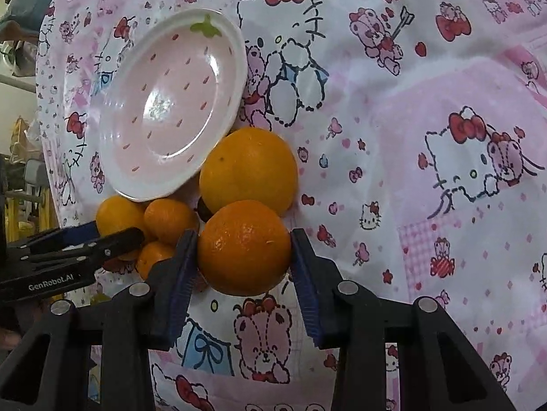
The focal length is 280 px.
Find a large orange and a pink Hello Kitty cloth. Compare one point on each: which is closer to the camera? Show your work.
Large orange: at (243, 246), depth ≈ 10.3 cm
Pink Hello Kitty cloth: at (423, 22), depth ≈ 14.3 cm
Comparison: 10.3 < 14.3
Closer to the camera: large orange
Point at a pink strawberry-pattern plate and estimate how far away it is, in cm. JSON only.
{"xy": [173, 97], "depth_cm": 27.1}
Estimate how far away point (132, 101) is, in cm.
30.0
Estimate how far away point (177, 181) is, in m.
0.21
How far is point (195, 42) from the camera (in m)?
0.26
